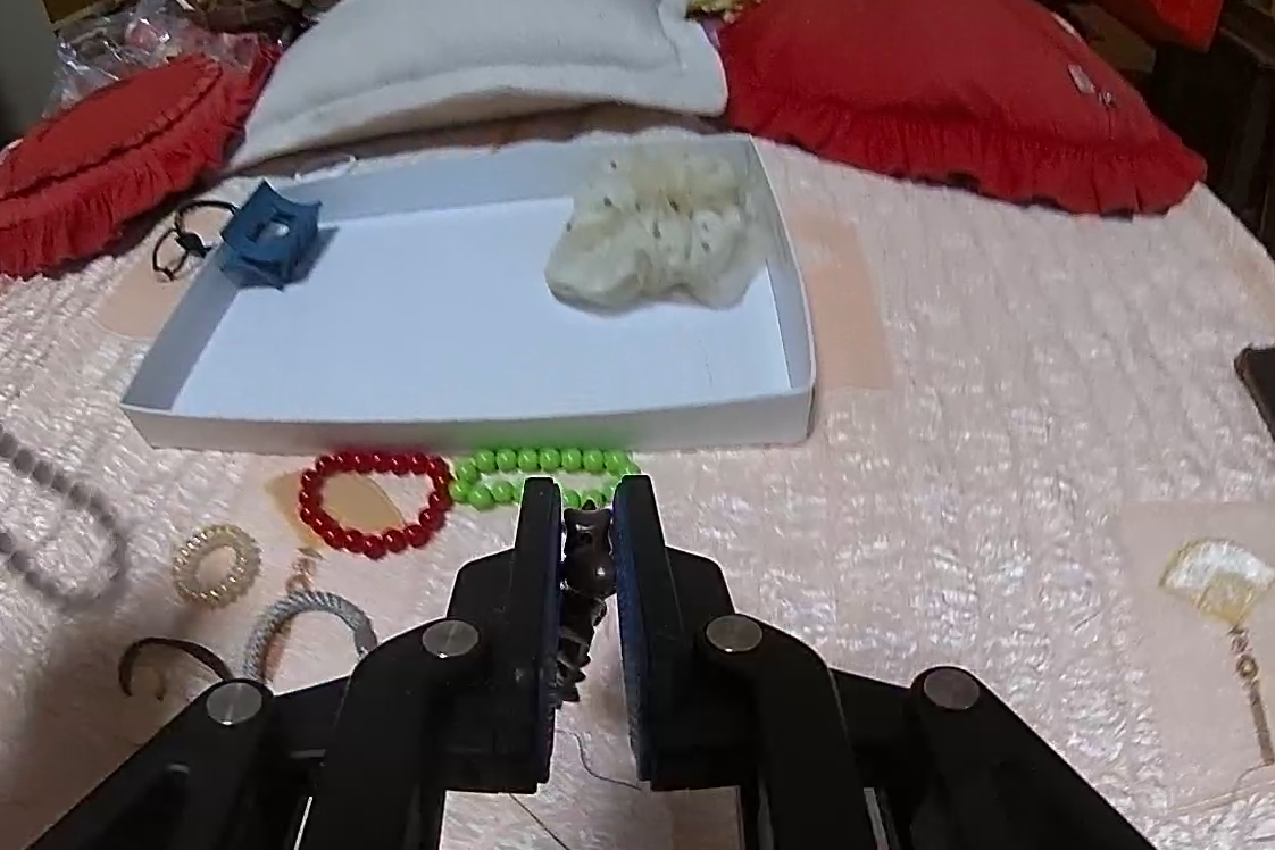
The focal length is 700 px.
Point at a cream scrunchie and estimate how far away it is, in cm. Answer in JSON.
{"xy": [661, 232], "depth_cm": 34.8}
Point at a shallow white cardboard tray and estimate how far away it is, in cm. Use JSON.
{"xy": [474, 425], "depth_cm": 28.1}
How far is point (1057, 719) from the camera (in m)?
0.168
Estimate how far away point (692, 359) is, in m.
0.325
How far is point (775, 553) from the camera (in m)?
0.244
